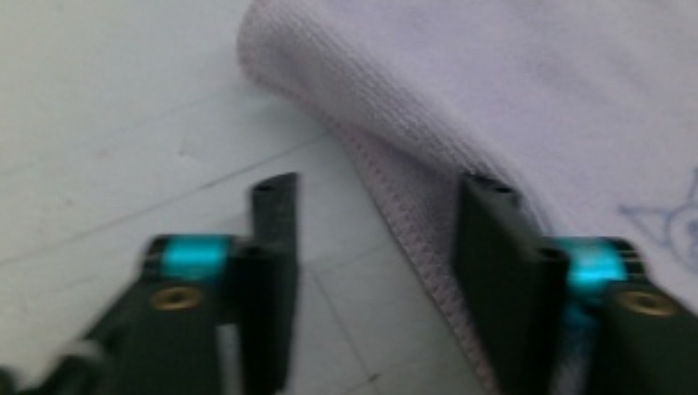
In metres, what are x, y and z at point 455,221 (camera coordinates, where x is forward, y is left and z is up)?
(0.096, -0.020, -0.005)

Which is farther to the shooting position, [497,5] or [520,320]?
[497,5]

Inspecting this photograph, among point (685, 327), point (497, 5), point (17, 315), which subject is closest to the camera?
point (685, 327)

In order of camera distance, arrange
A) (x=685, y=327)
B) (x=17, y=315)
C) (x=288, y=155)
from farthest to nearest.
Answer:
1. (x=288, y=155)
2. (x=17, y=315)
3. (x=685, y=327)

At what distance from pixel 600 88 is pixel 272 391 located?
0.117 metres

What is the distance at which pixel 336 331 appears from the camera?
0.341ft

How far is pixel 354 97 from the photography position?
0.108 meters

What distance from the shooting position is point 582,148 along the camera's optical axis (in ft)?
0.404

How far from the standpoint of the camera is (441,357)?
0.103 meters

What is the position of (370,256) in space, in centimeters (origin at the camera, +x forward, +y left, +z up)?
(11.2, -0.5, -1.3)

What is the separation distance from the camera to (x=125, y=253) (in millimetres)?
108

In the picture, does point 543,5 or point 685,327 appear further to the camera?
point 543,5

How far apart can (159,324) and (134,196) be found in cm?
6.2

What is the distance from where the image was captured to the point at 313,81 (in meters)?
0.115

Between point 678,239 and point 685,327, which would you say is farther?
point 678,239

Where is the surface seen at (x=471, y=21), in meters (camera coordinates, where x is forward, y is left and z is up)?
(0.152, -0.037, 0.053)

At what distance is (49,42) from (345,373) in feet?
0.400

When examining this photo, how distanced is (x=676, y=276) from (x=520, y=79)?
6.3 centimetres

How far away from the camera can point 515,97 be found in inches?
5.23

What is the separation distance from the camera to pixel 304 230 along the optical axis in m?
0.115

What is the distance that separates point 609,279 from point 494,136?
2.16 inches

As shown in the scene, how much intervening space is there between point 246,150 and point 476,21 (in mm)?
81

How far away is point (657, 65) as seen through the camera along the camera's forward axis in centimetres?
14.9
